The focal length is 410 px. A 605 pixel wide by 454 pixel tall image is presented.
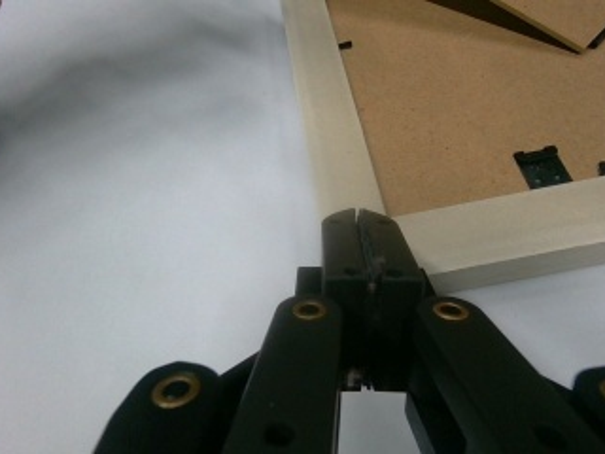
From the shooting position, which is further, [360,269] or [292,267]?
[292,267]

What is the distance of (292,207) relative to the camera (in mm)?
167

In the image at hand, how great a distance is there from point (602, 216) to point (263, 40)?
191 mm

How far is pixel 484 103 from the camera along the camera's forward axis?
0.174 meters

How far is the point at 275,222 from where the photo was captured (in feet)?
0.539

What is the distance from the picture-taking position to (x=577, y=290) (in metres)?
0.124

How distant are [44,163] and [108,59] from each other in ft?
0.262

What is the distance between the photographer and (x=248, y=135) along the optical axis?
19.3 centimetres

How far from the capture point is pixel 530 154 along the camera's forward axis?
156mm

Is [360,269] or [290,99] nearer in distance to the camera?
[360,269]

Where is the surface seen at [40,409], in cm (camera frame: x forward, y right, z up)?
(14.1, -8.9, -6.2)

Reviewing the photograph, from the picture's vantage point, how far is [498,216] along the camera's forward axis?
0.115 metres

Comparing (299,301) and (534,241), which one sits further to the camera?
(534,241)

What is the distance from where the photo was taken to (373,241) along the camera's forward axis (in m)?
0.090

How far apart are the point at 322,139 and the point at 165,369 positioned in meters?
0.117

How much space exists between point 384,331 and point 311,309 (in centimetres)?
1.6

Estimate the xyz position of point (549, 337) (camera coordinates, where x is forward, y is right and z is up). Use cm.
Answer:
(12.4, 7.6, -3.4)
